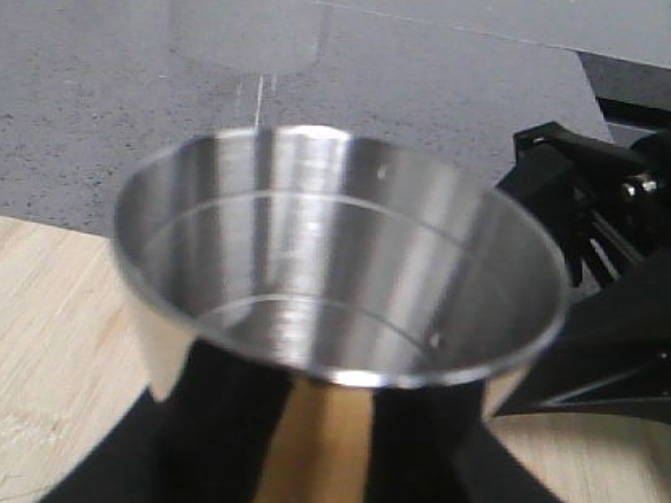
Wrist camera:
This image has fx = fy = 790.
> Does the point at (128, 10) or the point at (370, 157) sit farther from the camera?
point at (128, 10)
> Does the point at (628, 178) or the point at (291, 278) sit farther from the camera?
point at (628, 178)
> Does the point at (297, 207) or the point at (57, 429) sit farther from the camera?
point at (57, 429)
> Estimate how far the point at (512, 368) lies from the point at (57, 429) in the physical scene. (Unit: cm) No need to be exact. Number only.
20
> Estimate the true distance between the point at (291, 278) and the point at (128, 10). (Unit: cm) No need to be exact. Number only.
57
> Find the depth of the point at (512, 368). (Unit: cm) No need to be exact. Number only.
7
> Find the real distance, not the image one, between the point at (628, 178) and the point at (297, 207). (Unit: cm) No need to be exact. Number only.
20
